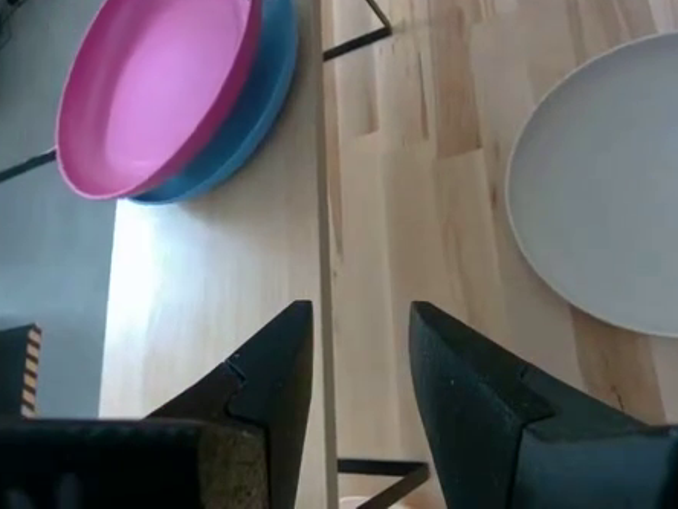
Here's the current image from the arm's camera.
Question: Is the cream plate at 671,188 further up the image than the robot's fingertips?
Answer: Yes.

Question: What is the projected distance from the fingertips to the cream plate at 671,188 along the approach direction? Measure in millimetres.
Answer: The cream plate at 671,188 lies ahead of the gripper tips, along the gripper axis, by 226 mm.

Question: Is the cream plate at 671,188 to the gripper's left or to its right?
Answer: The cream plate at 671,188 is positioned to the gripper's right.

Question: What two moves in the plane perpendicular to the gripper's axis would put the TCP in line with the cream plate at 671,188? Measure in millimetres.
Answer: Aligning the claw with the cream plate at 671,188 in the gripper's frame takes 224 mm right and 26 mm down.

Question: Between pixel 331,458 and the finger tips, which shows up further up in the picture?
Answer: In the picture, the finger tips appear further up.

